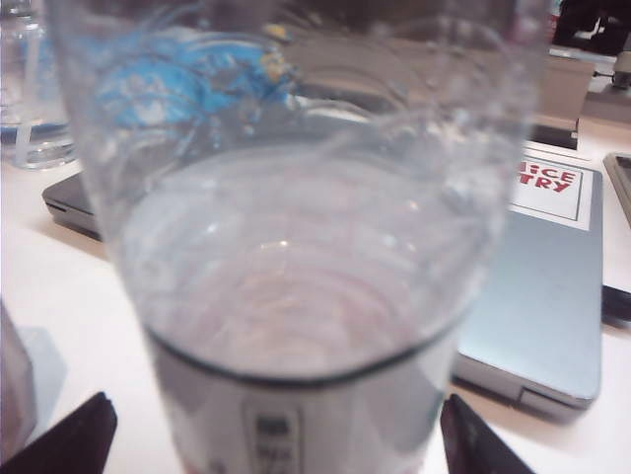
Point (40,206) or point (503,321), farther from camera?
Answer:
point (40,206)
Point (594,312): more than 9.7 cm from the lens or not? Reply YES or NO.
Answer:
YES
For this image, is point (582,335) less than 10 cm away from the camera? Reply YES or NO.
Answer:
NO
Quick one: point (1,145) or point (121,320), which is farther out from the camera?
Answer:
point (1,145)
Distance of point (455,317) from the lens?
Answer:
about 21.0 cm
